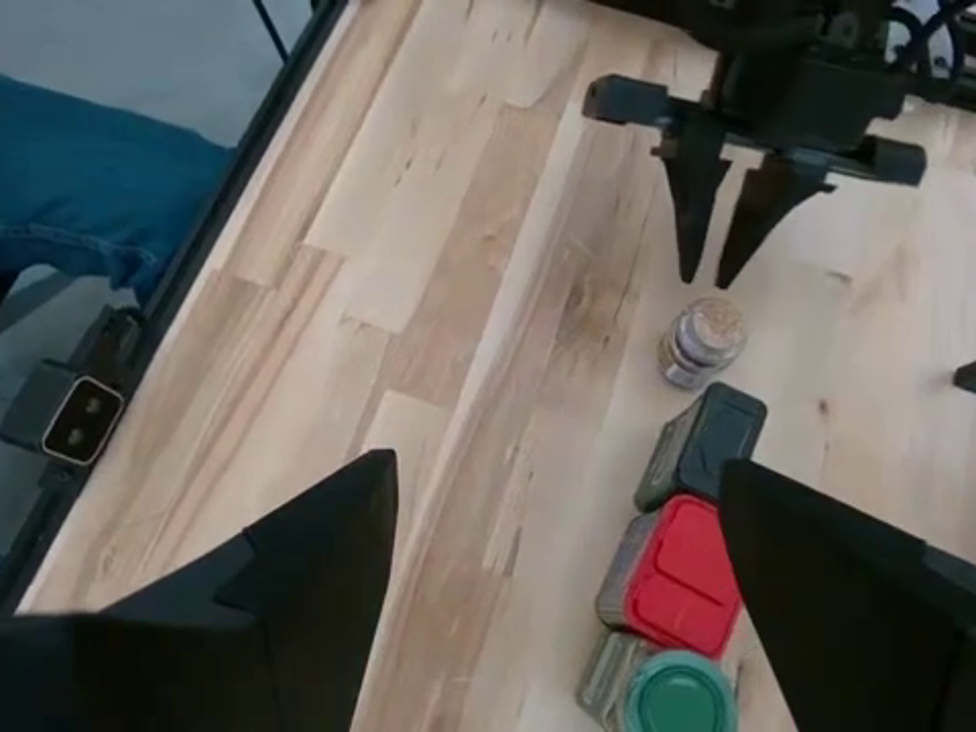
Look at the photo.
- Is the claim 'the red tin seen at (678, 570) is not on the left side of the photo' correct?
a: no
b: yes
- b
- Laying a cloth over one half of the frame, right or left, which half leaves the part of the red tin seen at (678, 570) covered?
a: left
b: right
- b
